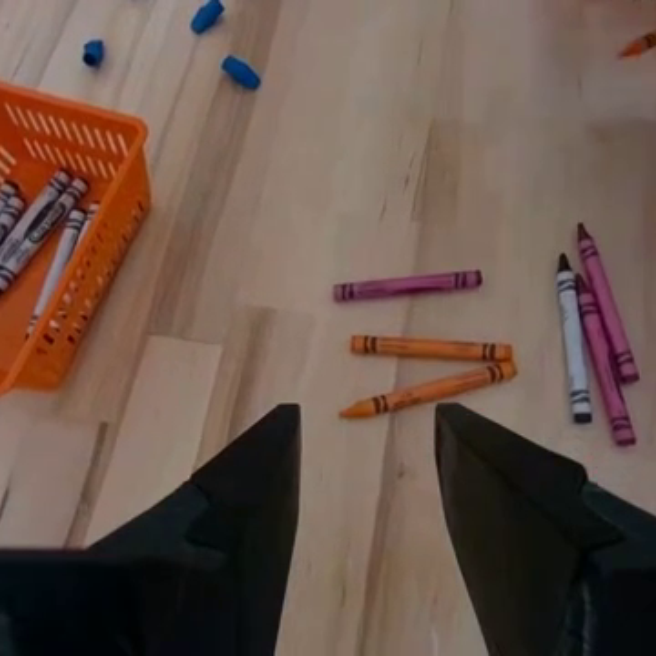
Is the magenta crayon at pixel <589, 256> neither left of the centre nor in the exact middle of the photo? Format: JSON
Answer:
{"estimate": "yes"}
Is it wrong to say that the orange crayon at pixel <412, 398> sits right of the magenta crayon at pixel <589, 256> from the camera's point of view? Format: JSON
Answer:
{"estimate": "yes"}
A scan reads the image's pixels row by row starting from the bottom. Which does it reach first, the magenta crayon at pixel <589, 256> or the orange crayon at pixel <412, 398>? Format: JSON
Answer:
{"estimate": "the orange crayon"}
